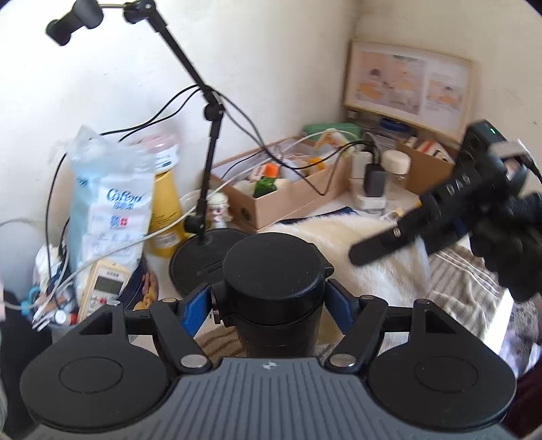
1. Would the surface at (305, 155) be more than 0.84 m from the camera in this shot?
No
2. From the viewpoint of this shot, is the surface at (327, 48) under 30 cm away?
No
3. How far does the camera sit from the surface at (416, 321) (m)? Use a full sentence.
In this image, the depth of the surface at (416, 321) is roughly 0.073 m.
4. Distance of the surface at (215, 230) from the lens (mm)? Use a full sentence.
The camera is separated from the surface at (215, 230) by 466 mm.
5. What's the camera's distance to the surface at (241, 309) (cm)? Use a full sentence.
The surface at (241, 309) appears at a camera distance of 11.7 cm.
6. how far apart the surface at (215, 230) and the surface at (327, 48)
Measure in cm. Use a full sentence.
The surface at (215, 230) and the surface at (327, 48) are 57.8 cm apart.
